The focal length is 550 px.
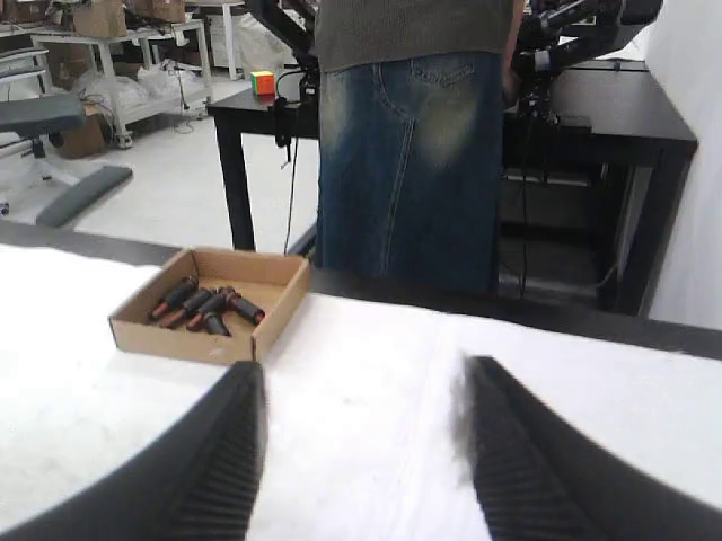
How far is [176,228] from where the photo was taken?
250.4 centimetres

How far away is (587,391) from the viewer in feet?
1.631

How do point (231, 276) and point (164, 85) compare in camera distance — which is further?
point (164, 85)

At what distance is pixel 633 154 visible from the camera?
1.230 metres

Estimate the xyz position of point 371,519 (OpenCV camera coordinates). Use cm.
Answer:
(0.7, 19.1, 38.7)

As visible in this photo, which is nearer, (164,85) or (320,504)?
(320,504)

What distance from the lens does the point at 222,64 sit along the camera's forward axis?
16.877ft

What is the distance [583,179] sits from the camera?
2.494 meters

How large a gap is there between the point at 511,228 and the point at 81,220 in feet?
5.399

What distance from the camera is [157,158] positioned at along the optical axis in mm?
3368

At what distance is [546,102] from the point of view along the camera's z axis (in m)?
1.244

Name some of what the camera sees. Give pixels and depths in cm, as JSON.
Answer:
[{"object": "box", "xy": [169, 333], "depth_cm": 51.9}]

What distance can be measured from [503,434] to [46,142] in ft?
11.391

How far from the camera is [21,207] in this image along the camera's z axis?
2.722 meters

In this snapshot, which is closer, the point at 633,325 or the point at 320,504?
the point at 320,504

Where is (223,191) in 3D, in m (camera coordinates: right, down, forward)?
(-0.711, -0.279, 2.853)

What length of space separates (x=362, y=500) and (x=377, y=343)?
184mm

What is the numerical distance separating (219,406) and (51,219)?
115.8cm
